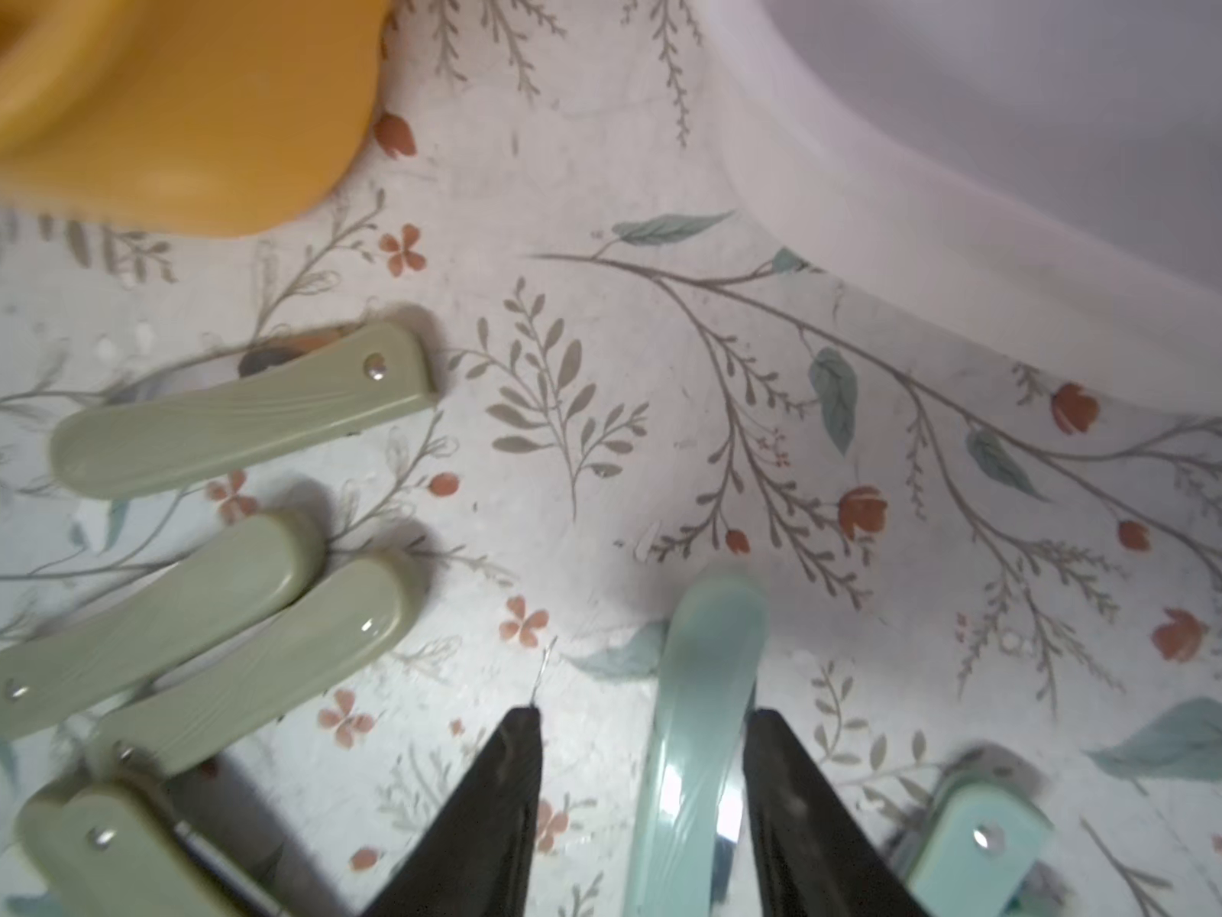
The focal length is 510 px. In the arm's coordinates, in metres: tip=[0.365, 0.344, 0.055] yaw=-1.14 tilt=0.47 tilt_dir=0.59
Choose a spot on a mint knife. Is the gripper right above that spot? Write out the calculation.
Mint knife: at (701, 698)
Where the gripper would land: (655, 668)
Error right in the picture ≈ 0.012 m
Error up in the picture ≈ -0.005 m
Picture right, in the arm's axes = (cos(yaw), sin(yaw)) = (cos(-1.14), sin(-1.14)) = (0.418, -0.909)
Picture up, in the arm's axes = (-sin(yaw), cos(yaw)) = (0.909, 0.418)
Move = error right × picture right + error up × picture up = 0.012 × (0.418, -0.909) + (-0.005) × (0.909, 0.418) = (0.000, -0.013) m
Target = tip + move = (0.365, 0.344) + (0.000, -0.013) = (0.365, 0.331) m
Length of the move = √(0.000² + (-0.013)²) = 0.013 m
Lined up (within 0.02 m)? 0.013 < 0.02, so yes
